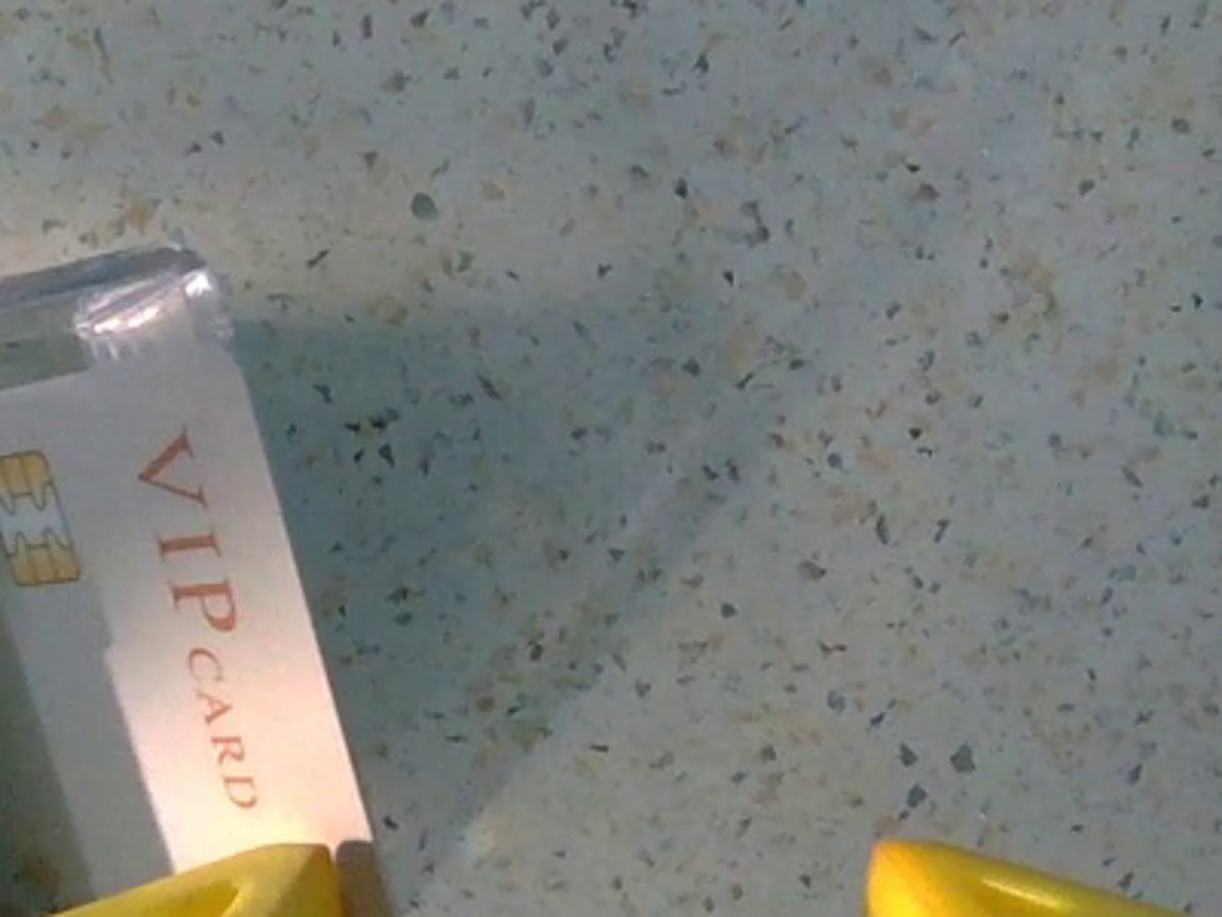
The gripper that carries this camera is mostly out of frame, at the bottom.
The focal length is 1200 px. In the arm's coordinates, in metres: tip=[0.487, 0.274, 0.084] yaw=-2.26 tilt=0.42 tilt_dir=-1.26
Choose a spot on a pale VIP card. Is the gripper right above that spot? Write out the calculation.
Pale VIP card: at (181, 631)
Where the gripper would land: (476, 669)
Error right in the picture ≈ -0.031 m
Error up in the picture ≈ 0.022 m
Picture right, in the arm's axes = (cos(yaw), sin(yaw)) = (cos(-2.26), sin(-2.26)) = (-0.636, -0.772)
Picture up, in the arm's axes = (-sin(yaw), cos(yaw)) = (0.772, -0.636)
Move = error right · picture right + error up · picture up = -0.031 · (-0.636, -0.772) + 0.022 · (0.772, -0.636) = (0.037, 0.010) m
Goal = tip + move = (0.487, 0.274) + (0.037, 0.010) = (0.524, 0.284) m
Length of the move = √(0.037² + 0.010²) = 0.038 m
Lined up (within 0.02 m)? 0.038 ≥ 0.02, so no
